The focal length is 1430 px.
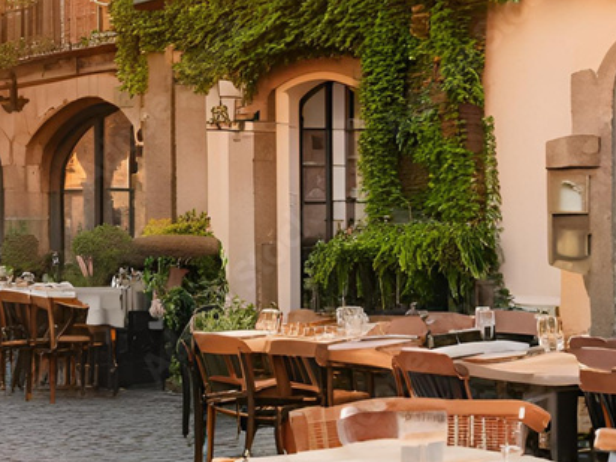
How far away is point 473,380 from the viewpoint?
733cm

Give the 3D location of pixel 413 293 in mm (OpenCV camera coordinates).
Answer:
(772, 457, 10507)

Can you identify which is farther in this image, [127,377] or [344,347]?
[127,377]

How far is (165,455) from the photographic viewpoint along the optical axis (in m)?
9.14

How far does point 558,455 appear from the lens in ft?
21.1

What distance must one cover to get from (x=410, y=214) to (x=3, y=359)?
4.06m

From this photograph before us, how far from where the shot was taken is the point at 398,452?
438cm

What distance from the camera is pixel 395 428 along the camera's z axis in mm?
4608

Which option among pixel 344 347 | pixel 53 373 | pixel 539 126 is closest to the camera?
pixel 344 347

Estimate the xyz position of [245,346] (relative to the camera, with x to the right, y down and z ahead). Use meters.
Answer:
(-0.32, 0.59, 7.44)

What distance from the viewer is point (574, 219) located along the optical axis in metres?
9.48

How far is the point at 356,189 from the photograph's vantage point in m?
12.5

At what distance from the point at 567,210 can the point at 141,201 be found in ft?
24.6

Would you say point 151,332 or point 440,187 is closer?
point 440,187

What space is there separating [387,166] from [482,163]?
102cm

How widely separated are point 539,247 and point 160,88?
5.83 metres

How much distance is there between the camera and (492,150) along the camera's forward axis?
10286 mm

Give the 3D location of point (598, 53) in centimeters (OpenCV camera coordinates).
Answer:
(192, -117, 934)

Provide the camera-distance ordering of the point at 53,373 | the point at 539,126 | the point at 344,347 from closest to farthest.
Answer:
1. the point at 344,347
2. the point at 539,126
3. the point at 53,373

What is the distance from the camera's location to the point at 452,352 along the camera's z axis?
7.33 metres

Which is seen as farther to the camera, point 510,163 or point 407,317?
point 510,163

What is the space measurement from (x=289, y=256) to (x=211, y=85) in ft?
5.71

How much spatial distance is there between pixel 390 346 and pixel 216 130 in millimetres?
5722
